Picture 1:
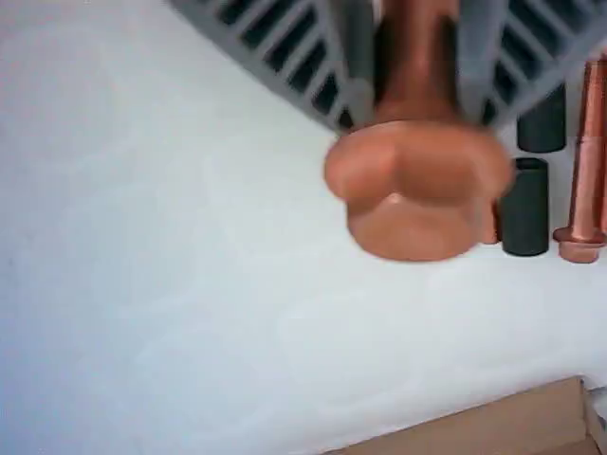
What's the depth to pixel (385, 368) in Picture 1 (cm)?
31.8 cm.
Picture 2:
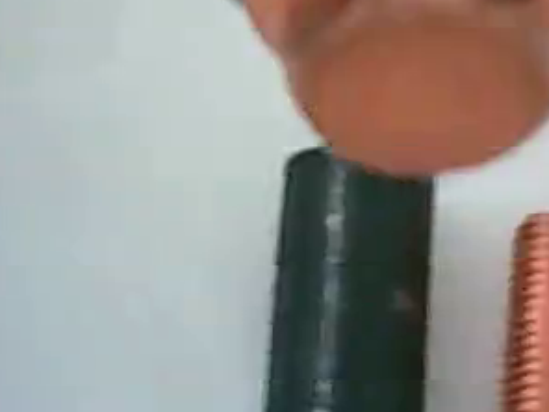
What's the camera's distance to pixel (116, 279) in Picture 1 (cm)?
32.3 cm.
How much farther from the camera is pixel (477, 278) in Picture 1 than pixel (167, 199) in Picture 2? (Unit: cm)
12.9 cm.
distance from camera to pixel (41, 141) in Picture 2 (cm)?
21.3 cm.
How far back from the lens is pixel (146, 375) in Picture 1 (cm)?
30.1 cm.
